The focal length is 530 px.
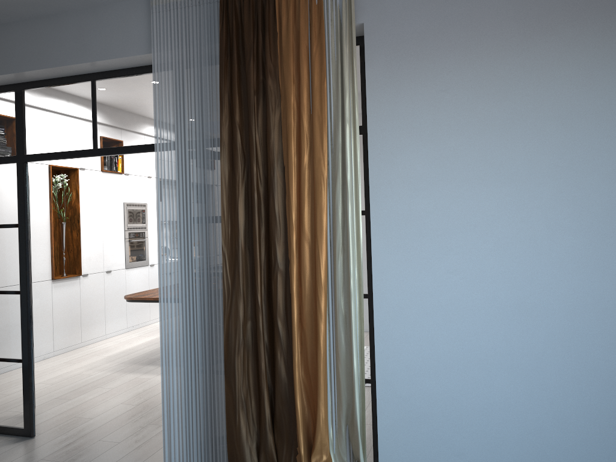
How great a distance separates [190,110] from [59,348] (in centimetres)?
474

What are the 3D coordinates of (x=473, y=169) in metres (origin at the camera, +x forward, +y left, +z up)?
(2.89, -0.90, 0.26)

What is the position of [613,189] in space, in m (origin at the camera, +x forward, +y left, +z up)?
(2.69, -1.54, 0.14)

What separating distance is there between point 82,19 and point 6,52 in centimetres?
68

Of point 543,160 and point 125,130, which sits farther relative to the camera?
point 125,130

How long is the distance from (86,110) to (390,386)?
2.86m

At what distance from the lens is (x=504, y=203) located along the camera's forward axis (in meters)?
2.84

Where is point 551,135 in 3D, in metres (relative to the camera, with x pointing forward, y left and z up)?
(2.77, -1.27, 0.43)

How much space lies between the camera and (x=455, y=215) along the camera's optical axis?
9.57 ft

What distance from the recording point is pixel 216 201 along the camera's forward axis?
3311 mm

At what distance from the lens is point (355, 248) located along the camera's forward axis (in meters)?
3.03

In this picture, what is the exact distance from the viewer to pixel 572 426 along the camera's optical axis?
2744 mm

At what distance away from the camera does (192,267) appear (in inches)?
133

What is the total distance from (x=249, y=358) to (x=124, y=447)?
4.76 feet

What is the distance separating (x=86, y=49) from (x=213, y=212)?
1.48 meters

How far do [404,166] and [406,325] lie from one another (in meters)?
0.89

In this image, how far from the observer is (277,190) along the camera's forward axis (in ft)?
10.2

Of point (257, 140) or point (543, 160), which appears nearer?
point (543, 160)

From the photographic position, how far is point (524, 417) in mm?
2814

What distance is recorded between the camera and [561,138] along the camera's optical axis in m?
2.76

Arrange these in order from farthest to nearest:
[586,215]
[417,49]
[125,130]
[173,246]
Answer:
[125,130] → [173,246] → [417,49] → [586,215]

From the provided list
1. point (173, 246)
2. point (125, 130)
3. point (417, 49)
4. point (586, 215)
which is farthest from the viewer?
point (125, 130)

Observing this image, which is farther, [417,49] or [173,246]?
[173,246]
